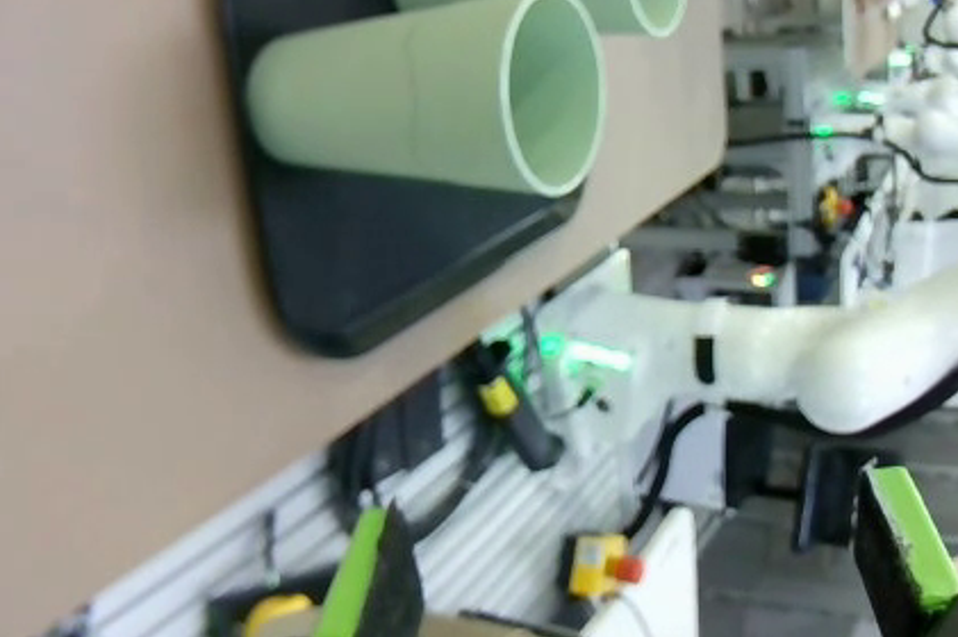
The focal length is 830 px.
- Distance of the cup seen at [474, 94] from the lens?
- ~31 centimetres
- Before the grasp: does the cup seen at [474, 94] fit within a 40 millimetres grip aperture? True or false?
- false
